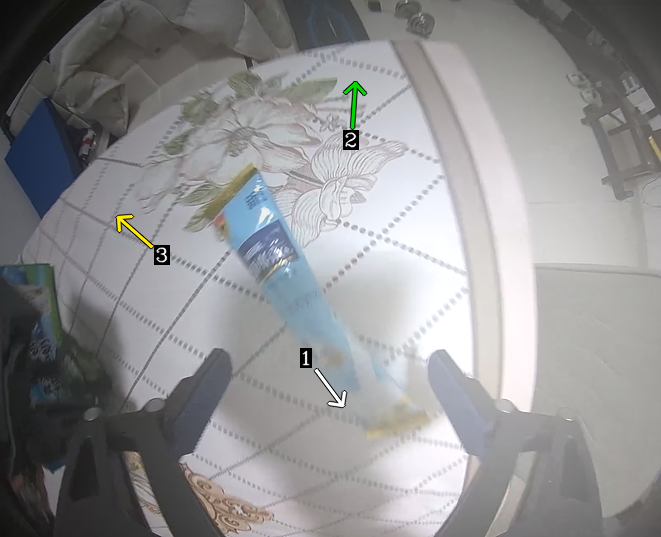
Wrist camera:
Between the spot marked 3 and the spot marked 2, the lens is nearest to the spot marked 2.
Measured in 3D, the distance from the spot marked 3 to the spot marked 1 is 0.231 m.
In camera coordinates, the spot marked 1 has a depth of 0.150 m.
